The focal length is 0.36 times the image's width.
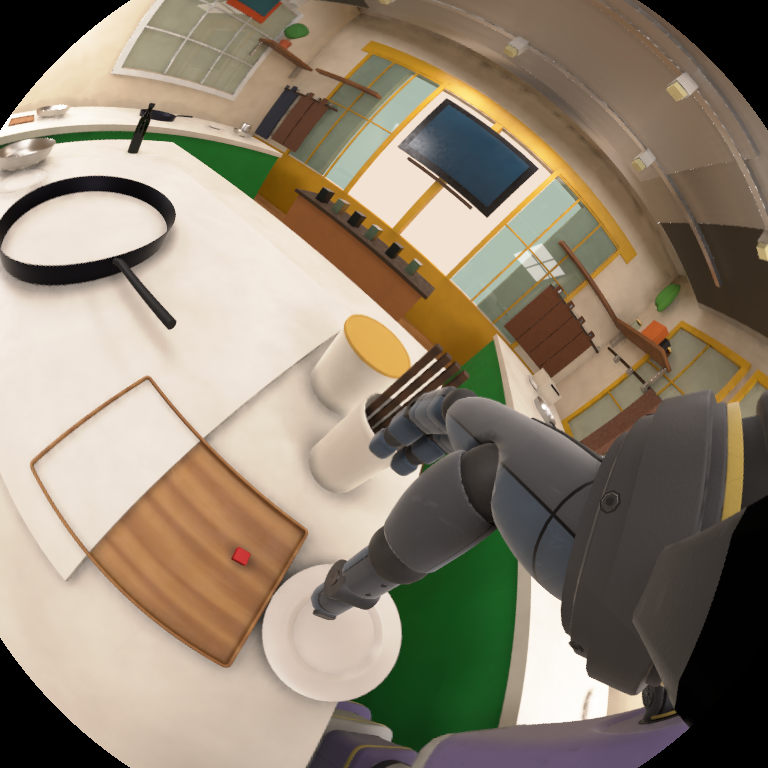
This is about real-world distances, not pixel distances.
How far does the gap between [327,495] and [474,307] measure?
143.27 inches

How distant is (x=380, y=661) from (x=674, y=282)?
5.114 metres

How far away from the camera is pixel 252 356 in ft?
1.867

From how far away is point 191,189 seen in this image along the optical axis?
2.593ft

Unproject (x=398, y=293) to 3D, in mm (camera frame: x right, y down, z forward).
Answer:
(148, -923, 2728)

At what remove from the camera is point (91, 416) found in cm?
25.6

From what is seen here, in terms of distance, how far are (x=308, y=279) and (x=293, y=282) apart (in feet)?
0.298

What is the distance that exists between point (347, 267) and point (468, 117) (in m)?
2.704

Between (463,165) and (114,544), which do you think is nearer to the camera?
(114,544)

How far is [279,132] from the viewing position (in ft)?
9.541

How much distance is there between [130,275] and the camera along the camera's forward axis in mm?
355

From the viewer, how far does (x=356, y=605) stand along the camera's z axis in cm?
8.2

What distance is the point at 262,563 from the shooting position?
1.104 ft

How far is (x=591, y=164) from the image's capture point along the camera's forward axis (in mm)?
2096

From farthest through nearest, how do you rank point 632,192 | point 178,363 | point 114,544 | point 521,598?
1. point 632,192
2. point 521,598
3. point 178,363
4. point 114,544

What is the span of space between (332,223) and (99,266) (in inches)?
103.87

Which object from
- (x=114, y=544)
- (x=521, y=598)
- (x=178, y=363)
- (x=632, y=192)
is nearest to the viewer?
(x=114, y=544)

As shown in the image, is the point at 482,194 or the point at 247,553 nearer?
the point at 247,553

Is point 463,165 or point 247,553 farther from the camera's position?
point 463,165

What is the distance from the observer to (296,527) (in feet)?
1.350

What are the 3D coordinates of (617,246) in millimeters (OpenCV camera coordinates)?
(3180, -1872, 2495)

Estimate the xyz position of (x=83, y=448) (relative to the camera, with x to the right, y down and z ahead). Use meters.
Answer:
(-0.442, 0.095, 0.226)

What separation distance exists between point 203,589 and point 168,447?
22.3 cm
